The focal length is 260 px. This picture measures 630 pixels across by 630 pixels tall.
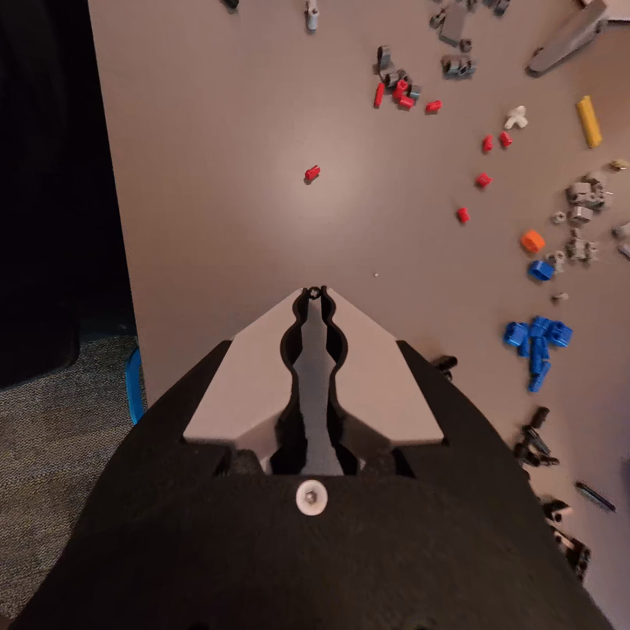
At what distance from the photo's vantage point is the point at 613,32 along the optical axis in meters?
0.238

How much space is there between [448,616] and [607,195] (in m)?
0.302

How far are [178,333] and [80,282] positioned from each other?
0.189 metres

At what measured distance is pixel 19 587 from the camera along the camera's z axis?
718mm

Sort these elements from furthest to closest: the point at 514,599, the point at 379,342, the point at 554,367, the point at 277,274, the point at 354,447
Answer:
the point at 554,367
the point at 277,274
the point at 379,342
the point at 354,447
the point at 514,599

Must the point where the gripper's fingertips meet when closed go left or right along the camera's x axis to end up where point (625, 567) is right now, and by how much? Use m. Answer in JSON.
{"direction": "right", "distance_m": 0.215}

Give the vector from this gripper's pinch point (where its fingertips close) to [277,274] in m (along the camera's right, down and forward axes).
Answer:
(-0.024, -0.011, 0.012)

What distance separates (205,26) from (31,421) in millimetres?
1072

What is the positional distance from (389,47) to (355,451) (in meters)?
0.269

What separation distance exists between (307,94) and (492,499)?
23.0cm

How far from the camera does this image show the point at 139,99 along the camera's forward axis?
0.160 m

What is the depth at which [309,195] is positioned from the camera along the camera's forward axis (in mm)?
173

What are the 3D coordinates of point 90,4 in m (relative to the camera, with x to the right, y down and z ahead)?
(-0.136, -0.188, 0.160)

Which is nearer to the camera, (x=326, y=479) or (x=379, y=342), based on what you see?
(x=326, y=479)

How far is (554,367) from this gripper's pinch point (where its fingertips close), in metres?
0.185

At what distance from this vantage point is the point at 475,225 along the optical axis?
19.3 cm

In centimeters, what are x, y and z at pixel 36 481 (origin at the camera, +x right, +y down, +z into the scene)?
(-78.9, 47.2, 74.9)

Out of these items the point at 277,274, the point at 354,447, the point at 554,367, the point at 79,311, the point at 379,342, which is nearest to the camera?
the point at 354,447

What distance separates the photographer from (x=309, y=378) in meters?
0.161

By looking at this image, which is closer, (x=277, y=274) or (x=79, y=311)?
(x=277, y=274)

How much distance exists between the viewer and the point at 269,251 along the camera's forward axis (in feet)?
0.541

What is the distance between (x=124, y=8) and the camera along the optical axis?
16.4cm

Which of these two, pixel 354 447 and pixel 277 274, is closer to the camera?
pixel 354 447

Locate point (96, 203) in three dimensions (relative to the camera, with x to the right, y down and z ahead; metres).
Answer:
(-0.184, -0.094, 0.223)

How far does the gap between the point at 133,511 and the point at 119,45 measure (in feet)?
0.804

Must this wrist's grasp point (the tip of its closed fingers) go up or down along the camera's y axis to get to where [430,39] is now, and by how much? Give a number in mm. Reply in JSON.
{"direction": "up", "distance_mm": 196}

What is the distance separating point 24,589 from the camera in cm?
71.9
